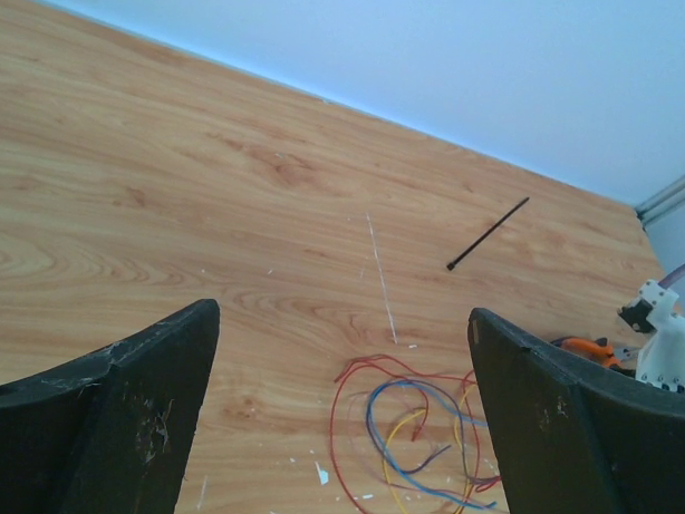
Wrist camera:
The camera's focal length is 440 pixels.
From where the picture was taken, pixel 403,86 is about 0.622 m away.
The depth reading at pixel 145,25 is 0.544 m.
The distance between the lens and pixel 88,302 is 0.350 m.
